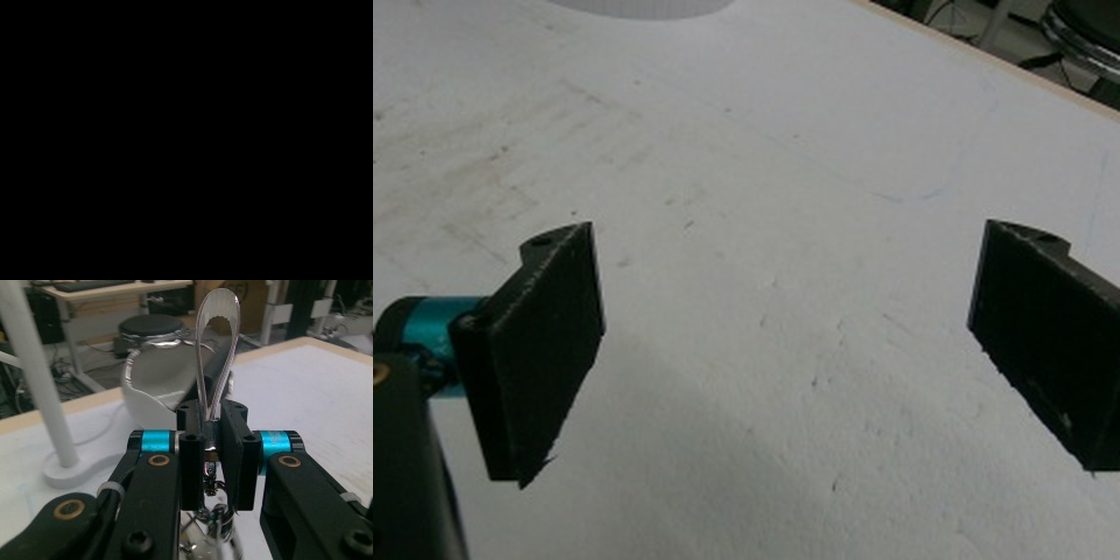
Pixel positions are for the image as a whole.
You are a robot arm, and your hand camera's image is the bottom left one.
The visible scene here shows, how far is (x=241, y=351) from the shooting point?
2.216 metres

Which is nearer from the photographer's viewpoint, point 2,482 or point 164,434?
point 164,434

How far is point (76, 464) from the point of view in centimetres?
28.4

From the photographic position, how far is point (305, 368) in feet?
1.721

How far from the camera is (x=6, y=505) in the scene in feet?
0.839

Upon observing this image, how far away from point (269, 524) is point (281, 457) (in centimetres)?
2.1

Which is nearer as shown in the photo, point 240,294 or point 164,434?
point 164,434

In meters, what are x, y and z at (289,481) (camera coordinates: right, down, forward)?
(0.026, 0.016, 0.064)

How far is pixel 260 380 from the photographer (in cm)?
48.0

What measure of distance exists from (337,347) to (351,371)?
17.4 cm

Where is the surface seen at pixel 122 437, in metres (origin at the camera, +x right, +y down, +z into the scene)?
(-0.082, 0.023, 0.323)

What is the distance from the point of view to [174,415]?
10.53 inches

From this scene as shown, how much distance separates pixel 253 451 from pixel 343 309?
12.753ft

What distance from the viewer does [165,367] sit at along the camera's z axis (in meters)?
0.353

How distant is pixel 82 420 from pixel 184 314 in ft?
8.707

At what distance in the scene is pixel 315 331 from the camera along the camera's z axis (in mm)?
2513

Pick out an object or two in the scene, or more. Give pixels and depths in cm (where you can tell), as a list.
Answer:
- pole [28, 362]: 21.3 cm
- keychain strap [216, 350]

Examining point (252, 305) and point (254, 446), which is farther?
point (252, 305)
